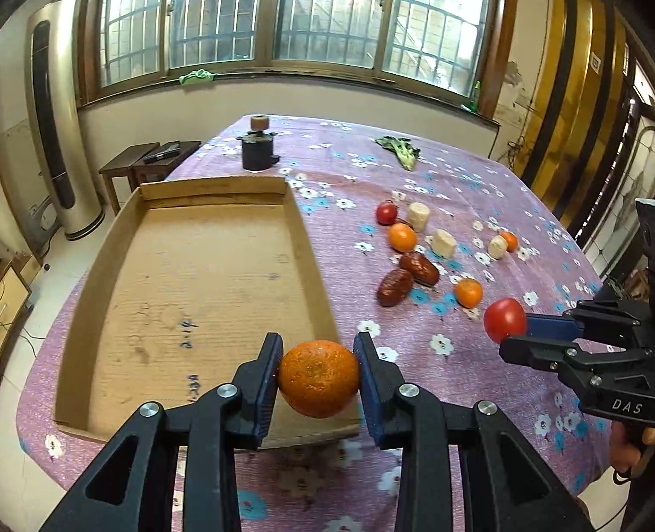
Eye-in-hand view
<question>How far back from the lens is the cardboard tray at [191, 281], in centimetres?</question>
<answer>Its depth is about 23.0 cm.</answer>
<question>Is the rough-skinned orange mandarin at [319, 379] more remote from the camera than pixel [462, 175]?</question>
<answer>no</answer>
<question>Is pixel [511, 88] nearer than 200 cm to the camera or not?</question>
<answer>yes</answer>
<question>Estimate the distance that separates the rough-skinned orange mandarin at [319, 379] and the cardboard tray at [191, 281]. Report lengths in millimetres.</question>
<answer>About 188 mm.</answer>
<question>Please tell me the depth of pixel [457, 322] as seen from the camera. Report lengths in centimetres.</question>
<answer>That's 24.7 cm.</answer>
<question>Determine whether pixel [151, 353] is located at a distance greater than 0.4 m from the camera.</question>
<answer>no</answer>
